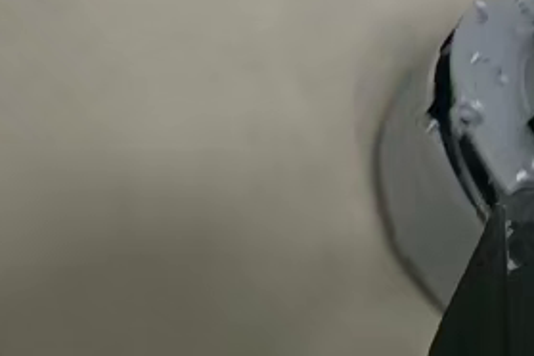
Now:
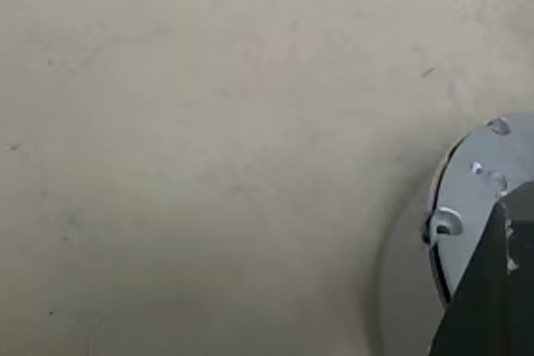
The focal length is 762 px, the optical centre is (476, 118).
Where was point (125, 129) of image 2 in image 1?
[142, 11]
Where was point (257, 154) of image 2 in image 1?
[261, 43]
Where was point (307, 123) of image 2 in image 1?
[307, 21]
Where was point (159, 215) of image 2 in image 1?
[173, 88]
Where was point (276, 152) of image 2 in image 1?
[278, 43]
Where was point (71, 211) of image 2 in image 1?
[95, 77]
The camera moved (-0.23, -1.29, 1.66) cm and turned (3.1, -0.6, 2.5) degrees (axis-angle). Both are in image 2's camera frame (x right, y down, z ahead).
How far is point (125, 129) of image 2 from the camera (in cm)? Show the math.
Match in image 1: (142, 11)
Lens distortion: small
Corrected for the turn = (142, 11) rotated by (-3.1, 0.6, -2.5) degrees = (150, 67)
Parallax in y = 67 − 129 = -62 px
Pixels from centre = 67 − 118 = -51 px
Depth = (focal length × move down − pixels from centre × move ahead) ÷ parallax = (762 × (-1.29) − (-51) × 1.66) ÷ (-62) = (-982.98 − (-84.66)) ÷ (-62) = -898.32 ÷ (-62) = 14.5 cm
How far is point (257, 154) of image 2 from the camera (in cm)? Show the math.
Match in image 1: (261, 43)
Lens distortion: small
Corrected for the turn = (261, 43) rotated by (-3.1, 0.6, -2.5) degrees = (268, 94)
Parallax in y = 94 − 154 = -60 px
Pixels from centre = 94 − 118 = -24 px
Depth = (focal length × move down − pixels from centre × move ahead) ÷ parallax = (762 × (-1.29) − (-24) × 1.66) ÷ (-60) = (-982.98 − (-39.84)) ÷ (-60) = -943.14 ÷ (-60) = 15.7 cm
